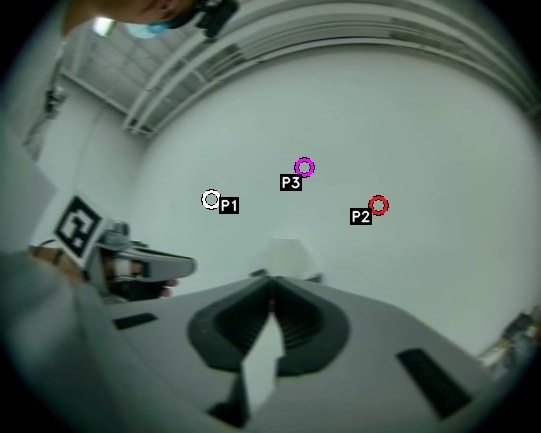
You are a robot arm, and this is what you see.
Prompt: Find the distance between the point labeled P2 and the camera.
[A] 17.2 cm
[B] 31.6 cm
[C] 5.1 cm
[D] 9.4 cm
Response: B

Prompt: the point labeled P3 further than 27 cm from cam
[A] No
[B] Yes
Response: B

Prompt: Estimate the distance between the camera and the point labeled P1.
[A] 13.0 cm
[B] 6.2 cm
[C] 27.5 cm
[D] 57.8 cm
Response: D

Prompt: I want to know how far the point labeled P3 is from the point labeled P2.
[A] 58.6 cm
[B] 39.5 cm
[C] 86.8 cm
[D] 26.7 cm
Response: D

